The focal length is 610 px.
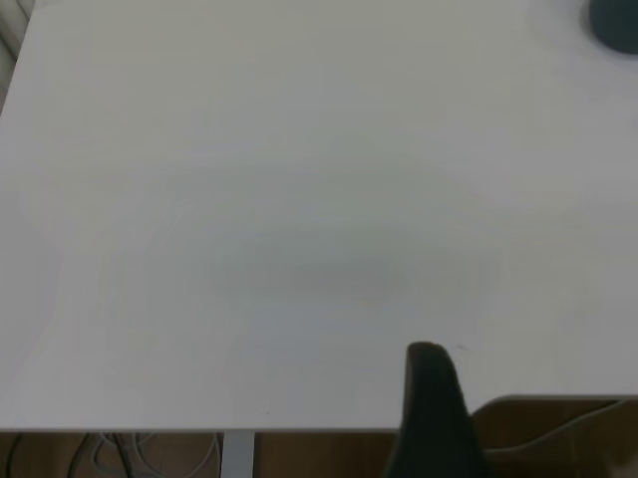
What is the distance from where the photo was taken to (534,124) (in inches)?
22.33

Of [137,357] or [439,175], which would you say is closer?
[137,357]

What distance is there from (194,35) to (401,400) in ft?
1.965

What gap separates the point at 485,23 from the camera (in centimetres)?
61.9

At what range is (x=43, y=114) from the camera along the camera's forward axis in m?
0.597

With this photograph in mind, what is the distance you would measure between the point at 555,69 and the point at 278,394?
0.402 meters

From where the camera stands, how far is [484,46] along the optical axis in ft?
1.993

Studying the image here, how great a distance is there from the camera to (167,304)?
0.511 m

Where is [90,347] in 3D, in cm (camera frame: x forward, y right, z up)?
(49.8, -19.1, -8.2)

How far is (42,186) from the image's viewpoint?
1.847ft

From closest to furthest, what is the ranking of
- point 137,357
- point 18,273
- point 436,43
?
point 137,357
point 18,273
point 436,43

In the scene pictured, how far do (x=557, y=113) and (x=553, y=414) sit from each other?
3.323 ft

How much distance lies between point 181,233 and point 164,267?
0.034 m

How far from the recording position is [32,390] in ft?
1.593

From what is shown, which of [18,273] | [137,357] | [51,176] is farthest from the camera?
[51,176]

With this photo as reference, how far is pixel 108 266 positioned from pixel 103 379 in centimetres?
9.8

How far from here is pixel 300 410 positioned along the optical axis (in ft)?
1.542

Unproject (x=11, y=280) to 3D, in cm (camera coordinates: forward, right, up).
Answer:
(52.6, -26.8, -2.9)

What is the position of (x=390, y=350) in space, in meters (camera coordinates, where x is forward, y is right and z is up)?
(0.120, 0.013, -0.020)

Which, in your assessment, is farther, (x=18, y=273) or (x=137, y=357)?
(x=18, y=273)

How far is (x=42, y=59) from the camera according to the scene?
62.5 centimetres

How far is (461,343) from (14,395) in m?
0.354

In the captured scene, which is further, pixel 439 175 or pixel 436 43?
pixel 436 43
